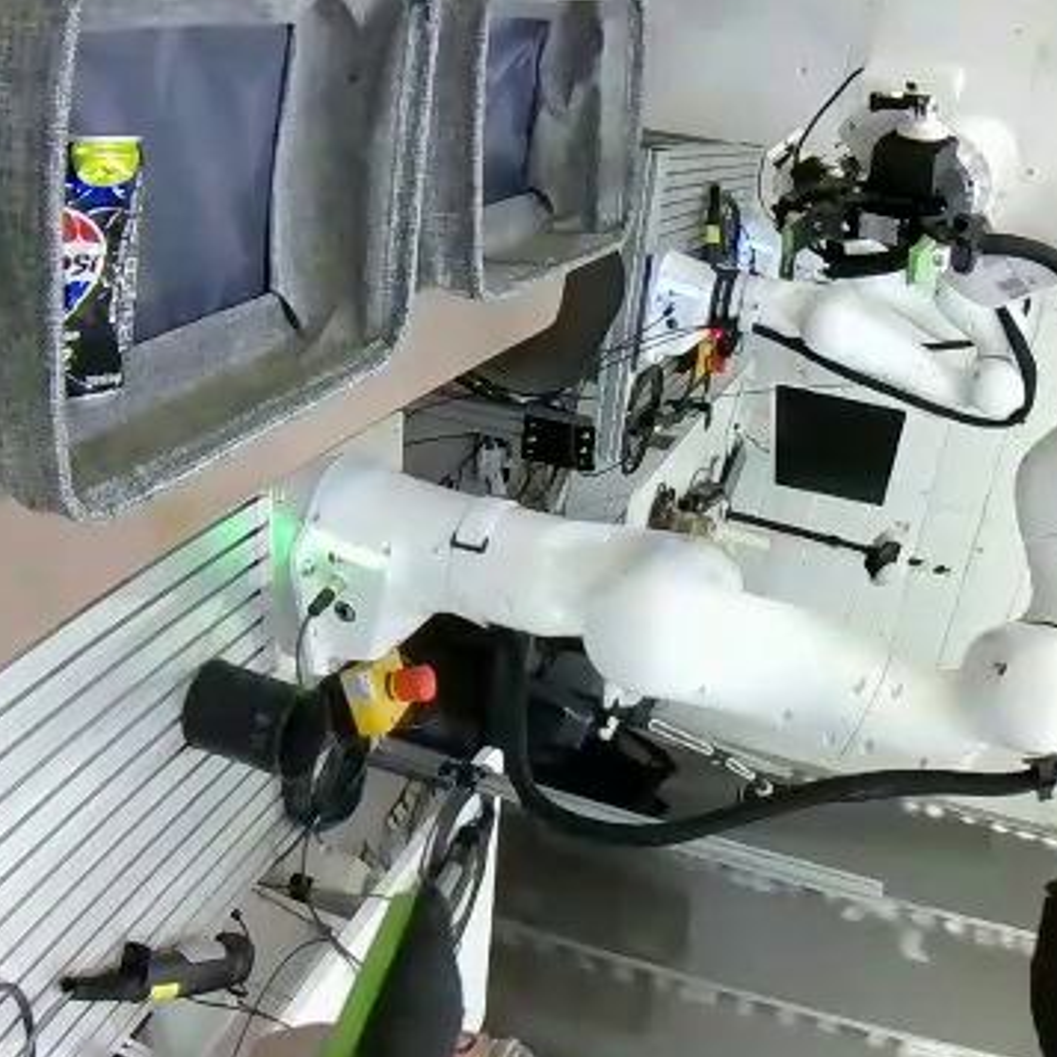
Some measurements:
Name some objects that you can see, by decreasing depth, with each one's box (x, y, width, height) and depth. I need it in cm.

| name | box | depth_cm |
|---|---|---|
| black handheld tool | [62, 930, 193, 71] | 92.4 |
| black cylindrical cup | [181, 660, 148, 119] | 84.3 |
| pepsi can | [62, 136, 80, 264] | 35.1 |

